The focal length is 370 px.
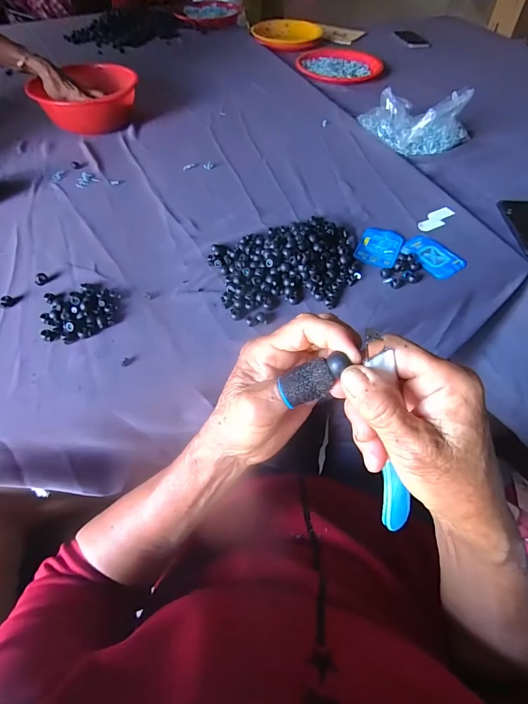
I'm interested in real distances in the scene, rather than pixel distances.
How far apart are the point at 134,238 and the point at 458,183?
65.3 centimetres

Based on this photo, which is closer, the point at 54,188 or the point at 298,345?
the point at 298,345

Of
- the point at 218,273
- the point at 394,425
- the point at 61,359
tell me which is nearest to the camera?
the point at 394,425

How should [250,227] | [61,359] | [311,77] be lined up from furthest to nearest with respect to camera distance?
[311,77] > [250,227] > [61,359]

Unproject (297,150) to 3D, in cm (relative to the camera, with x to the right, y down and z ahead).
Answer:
(7.4, -44.5, 82.1)

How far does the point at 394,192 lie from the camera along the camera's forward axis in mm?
720

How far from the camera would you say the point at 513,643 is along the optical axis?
0.790 feet

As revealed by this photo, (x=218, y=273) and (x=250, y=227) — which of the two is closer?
(x=218, y=273)

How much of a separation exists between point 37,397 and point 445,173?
86.1 cm

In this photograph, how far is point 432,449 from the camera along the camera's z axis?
184 millimetres

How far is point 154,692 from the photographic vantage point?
18.9 cm

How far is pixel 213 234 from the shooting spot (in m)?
0.64

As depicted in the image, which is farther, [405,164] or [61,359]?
[405,164]

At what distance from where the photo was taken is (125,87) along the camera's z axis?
0.88m

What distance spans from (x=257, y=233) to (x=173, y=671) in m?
0.58

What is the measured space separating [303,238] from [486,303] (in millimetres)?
315

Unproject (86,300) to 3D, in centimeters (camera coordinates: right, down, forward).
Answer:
(-25.7, -7.4, 53.6)

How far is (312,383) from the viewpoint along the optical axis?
0.21 metres

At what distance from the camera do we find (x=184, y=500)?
276mm

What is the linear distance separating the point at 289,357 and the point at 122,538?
193 mm

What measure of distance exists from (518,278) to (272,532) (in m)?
0.55

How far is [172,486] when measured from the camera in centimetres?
27.4

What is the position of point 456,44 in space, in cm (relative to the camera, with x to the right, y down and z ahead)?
(67.9, -108.1, 130.6)
